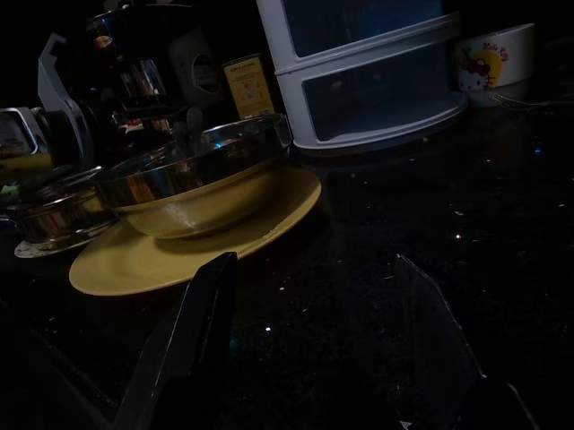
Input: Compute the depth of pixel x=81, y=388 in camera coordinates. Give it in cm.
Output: 19.0 cm
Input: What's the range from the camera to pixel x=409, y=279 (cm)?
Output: 10.0 cm
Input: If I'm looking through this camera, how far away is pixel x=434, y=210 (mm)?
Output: 251 mm
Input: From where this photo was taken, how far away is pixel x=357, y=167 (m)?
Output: 0.377 m
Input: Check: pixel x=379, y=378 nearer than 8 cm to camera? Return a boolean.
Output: False
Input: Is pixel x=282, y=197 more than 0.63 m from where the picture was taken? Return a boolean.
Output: False
